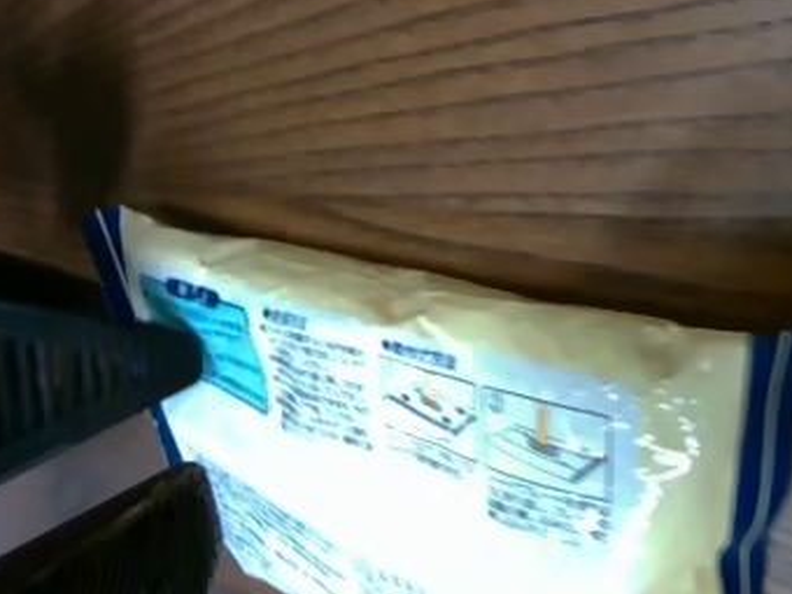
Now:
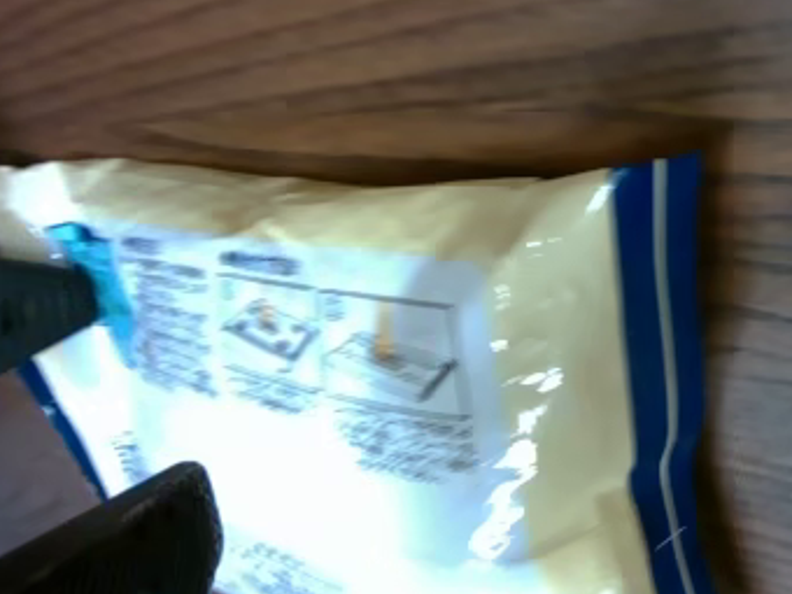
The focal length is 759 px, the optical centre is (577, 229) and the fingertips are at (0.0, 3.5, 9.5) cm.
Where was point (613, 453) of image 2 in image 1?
[714, 537]
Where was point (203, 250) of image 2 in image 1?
[360, 334]
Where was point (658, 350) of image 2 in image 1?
[758, 466]
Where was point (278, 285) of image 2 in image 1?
[441, 375]
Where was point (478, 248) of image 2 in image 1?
[634, 376]
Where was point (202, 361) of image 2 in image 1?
[358, 419]
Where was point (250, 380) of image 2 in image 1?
[413, 441]
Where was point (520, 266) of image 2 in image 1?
[668, 396]
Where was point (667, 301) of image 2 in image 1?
[773, 432]
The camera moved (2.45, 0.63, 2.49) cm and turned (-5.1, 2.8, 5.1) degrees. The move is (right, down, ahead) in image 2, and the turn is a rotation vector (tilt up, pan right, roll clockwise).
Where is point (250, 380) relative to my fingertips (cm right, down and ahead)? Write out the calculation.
Same point in image 1: (413, 441)
Lens distortion: small
With the camera's turn undone = (413, 441) rotated by (5.1, -2.8, -5.1) degrees = (394, 387)
Disparity in x = 394 - 250 = 144 px
Pixels from centre = 394 - 577 = -183 px
Depth = (focal length * move right - pixels from centre * move ahead) / disparity = (759 * 2.45 - (-183) * 2.49) / 144 = (1859.55 - (-455.67)) / 144 = 2315.22 / 144 = 16.1 cm
Right of the camera = (x - centre x) * depth / focal length = (250 - 577) * 16.1 / 759 = -6.9 cm
Down from the camera = (y - centre y) * depth / focal length = (380 - 229) * 16.1 / 759 = 3.2 cm
Offset = (right, down, depth) - fingertips = (-6.9, 3.2, 16.1) - (0.0, 3.5, 9.5) = (-6.9, -0.3, 6.6) cm
Between the fingers? no
